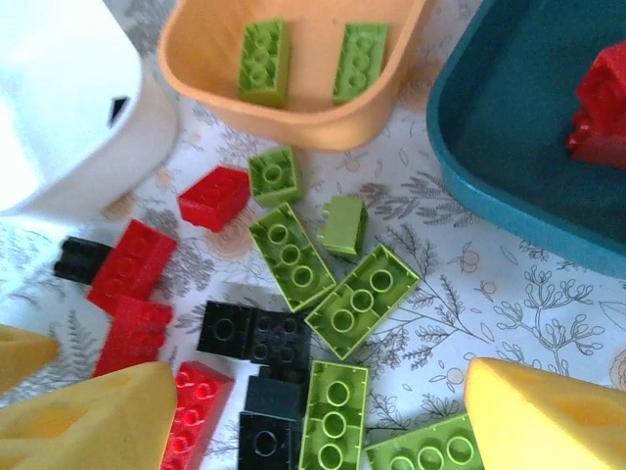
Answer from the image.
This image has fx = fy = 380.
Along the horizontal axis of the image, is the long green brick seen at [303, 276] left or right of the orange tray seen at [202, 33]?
Right.

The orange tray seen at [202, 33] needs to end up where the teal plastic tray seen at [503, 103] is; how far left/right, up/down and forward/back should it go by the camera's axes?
20.7 cm to the right, 6.1 cm down, 2.8 cm back.

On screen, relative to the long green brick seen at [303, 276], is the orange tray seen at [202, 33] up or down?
Up.

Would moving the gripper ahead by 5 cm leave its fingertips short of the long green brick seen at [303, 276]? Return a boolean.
True

